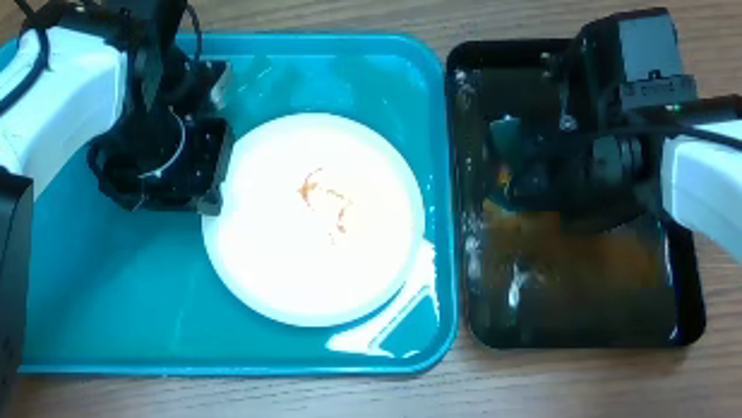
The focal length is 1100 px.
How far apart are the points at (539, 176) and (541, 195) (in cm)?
1.5
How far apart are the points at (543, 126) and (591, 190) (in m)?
0.070
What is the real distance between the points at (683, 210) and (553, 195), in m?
0.194
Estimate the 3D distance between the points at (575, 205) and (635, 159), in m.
0.165
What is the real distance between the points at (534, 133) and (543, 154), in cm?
1.8
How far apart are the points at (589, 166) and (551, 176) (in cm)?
4.5
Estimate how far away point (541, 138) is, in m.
0.832
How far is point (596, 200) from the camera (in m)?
0.797
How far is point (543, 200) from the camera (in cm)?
82.5
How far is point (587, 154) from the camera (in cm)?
78.0
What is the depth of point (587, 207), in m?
0.828
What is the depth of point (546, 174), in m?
0.829
